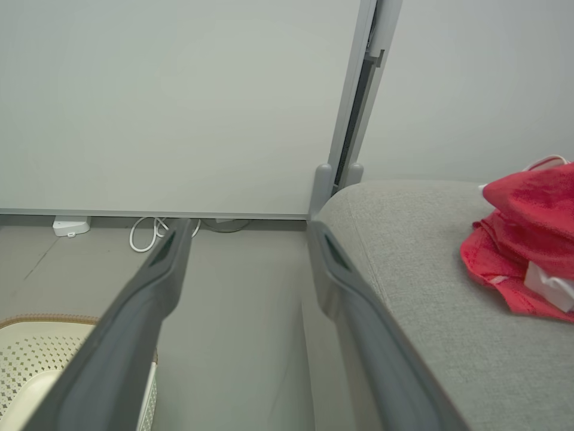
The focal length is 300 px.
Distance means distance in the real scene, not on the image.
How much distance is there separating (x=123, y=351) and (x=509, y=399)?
10.70 inches

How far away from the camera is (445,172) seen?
0.799 m

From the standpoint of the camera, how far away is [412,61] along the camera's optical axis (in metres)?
0.619

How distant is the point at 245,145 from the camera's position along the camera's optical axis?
686mm

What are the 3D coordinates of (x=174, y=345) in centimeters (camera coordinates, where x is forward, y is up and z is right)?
(56.7, -26.4, -22.7)

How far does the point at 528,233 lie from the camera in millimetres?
297

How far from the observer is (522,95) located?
68.3 centimetres

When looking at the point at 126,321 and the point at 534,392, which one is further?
the point at 534,392

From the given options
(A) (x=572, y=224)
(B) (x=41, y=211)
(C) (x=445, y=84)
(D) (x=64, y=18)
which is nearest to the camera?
(A) (x=572, y=224)

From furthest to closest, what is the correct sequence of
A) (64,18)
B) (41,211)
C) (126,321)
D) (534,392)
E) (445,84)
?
(41,211) → (445,84) → (64,18) → (534,392) → (126,321)

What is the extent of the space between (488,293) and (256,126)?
1.733 feet

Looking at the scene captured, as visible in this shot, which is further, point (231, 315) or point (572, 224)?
point (231, 315)

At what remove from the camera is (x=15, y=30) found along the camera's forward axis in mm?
479

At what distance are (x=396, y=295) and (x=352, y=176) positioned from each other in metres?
0.506

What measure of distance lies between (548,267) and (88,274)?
2.726 feet

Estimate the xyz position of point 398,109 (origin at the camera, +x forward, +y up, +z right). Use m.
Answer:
(0.681, 0.238, 0.247)

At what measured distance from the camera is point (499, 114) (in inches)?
27.87

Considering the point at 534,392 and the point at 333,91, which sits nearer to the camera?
the point at 534,392

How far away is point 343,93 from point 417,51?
0.160m

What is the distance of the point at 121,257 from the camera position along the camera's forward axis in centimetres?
73.1

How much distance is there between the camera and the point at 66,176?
67.6cm

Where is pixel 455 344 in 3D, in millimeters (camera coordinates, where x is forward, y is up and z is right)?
(255, -106, 138)

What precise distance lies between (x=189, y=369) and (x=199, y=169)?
446 millimetres
